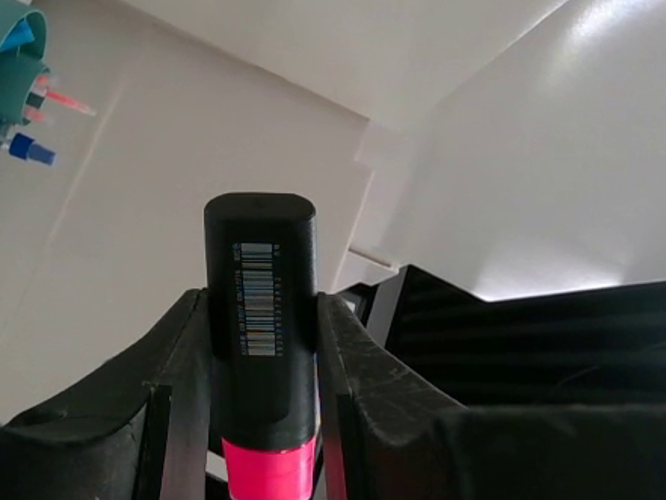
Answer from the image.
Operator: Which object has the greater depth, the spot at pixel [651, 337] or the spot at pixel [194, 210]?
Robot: The spot at pixel [651, 337]
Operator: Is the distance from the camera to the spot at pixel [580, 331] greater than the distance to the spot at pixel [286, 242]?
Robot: Yes
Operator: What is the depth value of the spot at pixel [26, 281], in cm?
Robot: 76.3 centimeters
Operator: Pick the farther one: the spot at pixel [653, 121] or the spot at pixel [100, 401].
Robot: The spot at pixel [653, 121]
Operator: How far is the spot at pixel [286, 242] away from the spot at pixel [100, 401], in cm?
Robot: 5.9 centimeters
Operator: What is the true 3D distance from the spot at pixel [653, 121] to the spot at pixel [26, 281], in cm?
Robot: 85.7 centimeters
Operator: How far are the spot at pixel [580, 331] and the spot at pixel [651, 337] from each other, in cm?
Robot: 37.0 centimeters
